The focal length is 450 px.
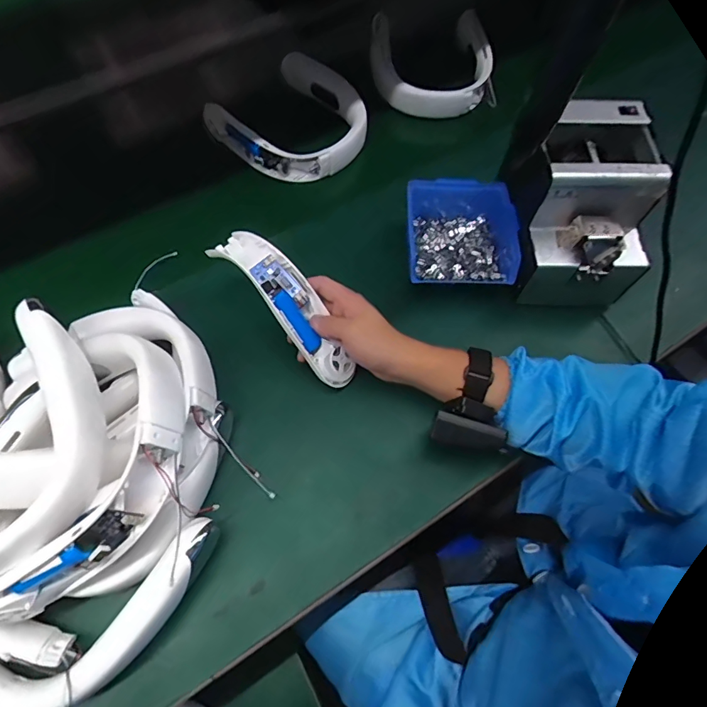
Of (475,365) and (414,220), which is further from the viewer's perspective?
(414,220)

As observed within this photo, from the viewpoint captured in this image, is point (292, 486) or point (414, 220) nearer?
point (292, 486)

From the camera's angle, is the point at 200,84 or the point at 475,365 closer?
the point at 475,365

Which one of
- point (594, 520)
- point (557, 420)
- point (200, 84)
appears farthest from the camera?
point (200, 84)

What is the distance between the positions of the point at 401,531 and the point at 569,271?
32.7 centimetres

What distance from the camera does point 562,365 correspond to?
431mm

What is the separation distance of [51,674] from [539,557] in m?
0.49

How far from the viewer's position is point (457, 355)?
46.2 centimetres

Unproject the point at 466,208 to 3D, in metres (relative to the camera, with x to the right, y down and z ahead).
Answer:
(0.147, -0.189, 0.590)

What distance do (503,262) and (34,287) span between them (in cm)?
73.7

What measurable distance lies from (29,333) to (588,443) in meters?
0.50

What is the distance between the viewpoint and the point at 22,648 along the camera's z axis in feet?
1.18

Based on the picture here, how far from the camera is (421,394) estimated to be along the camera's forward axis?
482 millimetres

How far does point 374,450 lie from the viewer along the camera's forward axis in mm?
481

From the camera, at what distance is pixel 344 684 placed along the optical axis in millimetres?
539

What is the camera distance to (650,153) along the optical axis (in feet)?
1.67

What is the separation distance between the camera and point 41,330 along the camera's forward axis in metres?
0.38

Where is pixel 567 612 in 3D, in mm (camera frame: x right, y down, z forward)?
(161, 195, 342)

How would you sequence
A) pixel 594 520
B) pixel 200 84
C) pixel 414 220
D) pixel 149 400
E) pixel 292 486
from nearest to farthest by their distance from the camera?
1. pixel 149 400
2. pixel 292 486
3. pixel 594 520
4. pixel 414 220
5. pixel 200 84

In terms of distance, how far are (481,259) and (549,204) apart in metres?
0.11

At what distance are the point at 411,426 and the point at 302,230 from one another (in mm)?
316

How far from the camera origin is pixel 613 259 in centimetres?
48.3

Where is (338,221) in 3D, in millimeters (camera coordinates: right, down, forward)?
(-20, -173, 598)
